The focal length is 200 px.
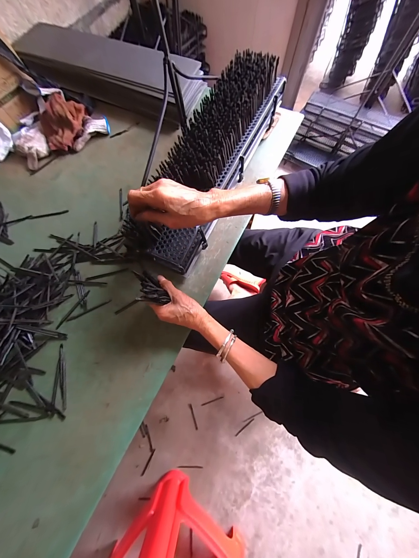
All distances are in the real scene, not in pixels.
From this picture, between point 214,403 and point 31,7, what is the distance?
1.74 m

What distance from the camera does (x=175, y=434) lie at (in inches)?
34.33

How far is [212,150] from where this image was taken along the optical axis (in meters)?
0.43

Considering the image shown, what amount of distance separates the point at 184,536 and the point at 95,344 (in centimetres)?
86.6

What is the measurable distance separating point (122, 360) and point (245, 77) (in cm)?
71.3

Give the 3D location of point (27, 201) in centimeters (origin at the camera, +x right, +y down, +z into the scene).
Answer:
(-50.9, -21.8, 56.7)

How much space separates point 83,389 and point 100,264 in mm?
273

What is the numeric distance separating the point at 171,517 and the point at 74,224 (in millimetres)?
965

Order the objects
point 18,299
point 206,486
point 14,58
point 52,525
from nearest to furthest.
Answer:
point 52,525, point 18,299, point 14,58, point 206,486

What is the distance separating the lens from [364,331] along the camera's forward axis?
8.63 inches

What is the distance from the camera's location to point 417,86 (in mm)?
1454

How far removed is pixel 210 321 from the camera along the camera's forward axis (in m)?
0.39

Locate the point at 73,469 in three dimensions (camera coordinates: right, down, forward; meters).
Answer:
(-0.244, 0.343, 0.364)

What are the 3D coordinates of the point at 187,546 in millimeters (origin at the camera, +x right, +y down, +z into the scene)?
(-77, 958, 725)

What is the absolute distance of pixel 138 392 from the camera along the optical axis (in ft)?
1.31

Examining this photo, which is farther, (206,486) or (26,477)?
(206,486)

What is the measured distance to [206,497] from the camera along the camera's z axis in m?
0.77

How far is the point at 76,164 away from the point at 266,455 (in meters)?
1.29

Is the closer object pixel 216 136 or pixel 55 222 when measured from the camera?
pixel 216 136

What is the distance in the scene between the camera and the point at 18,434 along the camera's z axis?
15.14 inches

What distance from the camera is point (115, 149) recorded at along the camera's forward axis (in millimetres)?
623

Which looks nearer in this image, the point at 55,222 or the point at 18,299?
the point at 18,299

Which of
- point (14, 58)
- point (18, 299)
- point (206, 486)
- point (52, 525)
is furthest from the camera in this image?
point (206, 486)
